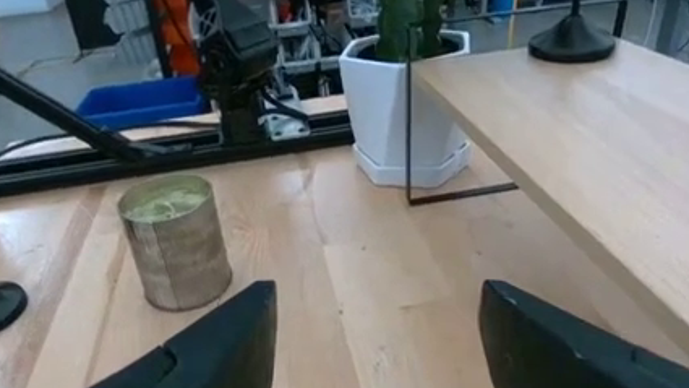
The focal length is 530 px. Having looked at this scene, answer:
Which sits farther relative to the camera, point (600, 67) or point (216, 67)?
point (216, 67)

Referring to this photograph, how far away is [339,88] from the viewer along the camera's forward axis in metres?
2.33

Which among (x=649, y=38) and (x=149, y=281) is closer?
(x=149, y=281)

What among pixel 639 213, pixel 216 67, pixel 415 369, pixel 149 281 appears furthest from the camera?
pixel 216 67

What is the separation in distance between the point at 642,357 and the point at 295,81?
2212 mm

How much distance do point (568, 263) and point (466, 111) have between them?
17.8 cm

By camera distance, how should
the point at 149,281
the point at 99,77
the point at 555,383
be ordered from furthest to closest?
the point at 99,77
the point at 149,281
the point at 555,383

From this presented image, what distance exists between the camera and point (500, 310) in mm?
96

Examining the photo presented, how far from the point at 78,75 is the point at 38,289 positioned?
11.269 feet

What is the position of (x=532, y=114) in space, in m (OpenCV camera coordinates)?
(0.123, -0.052, 0.351)

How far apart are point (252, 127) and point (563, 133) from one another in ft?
1.36

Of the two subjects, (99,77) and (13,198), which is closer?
(13,198)

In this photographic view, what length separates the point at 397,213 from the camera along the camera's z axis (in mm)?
531

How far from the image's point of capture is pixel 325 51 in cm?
228.9

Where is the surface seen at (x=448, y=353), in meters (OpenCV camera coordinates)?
(0.073, 0.113, 0.372)

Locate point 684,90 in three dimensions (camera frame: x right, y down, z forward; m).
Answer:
(0.231, -0.070, 0.366)

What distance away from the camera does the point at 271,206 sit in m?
0.56

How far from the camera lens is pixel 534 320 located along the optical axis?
85 mm

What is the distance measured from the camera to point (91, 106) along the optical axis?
230.9cm

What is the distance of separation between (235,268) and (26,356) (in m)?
0.18

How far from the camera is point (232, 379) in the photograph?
2.89 inches

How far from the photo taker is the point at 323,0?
2.23 metres

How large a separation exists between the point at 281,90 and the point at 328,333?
0.47 meters
